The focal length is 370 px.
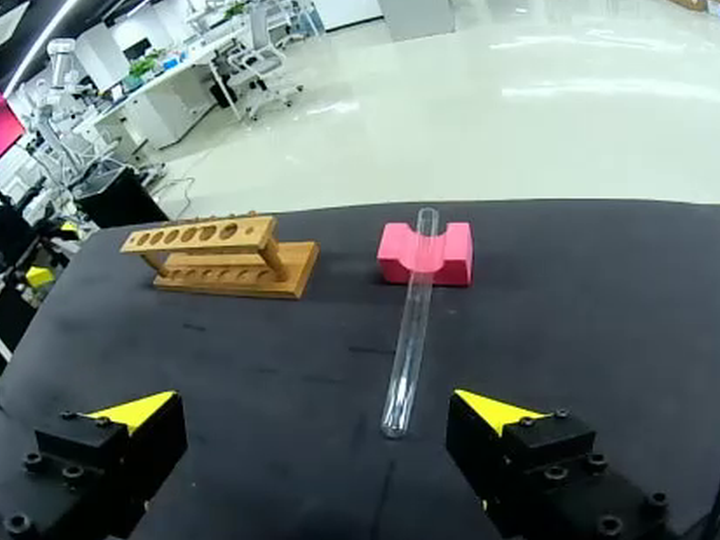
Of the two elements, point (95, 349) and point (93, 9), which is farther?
point (93, 9)

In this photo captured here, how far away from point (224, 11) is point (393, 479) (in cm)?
502.9

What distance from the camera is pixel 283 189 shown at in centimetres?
202.2

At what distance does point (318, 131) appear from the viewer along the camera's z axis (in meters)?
2.37

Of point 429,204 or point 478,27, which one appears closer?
point 429,204

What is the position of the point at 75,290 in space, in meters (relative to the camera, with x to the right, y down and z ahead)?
(-0.540, 0.040, 0.552)

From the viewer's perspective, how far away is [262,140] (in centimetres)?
257.9

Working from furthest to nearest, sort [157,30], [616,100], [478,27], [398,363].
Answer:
1. [157,30]
2. [478,27]
3. [616,100]
4. [398,363]

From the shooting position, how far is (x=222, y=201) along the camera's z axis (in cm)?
215.6

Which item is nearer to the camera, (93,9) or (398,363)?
(398,363)

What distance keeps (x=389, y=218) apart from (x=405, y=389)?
0.658 ft

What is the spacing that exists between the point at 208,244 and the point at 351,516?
273 mm

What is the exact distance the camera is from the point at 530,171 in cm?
154.7

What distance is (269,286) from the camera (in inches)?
14.92

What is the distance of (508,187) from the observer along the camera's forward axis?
5.012 feet

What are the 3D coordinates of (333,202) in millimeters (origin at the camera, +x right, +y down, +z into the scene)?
(-127, -331, 1795)

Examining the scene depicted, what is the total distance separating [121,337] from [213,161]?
254.0cm

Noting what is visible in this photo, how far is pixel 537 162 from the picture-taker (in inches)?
61.72

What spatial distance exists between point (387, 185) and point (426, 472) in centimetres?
163.7

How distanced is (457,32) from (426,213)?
373.9 centimetres

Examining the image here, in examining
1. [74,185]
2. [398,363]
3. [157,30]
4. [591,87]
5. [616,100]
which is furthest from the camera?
[157,30]

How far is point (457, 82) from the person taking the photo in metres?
2.29

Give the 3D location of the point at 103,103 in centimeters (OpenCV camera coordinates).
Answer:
(-292.5, -196.0, 319.3)
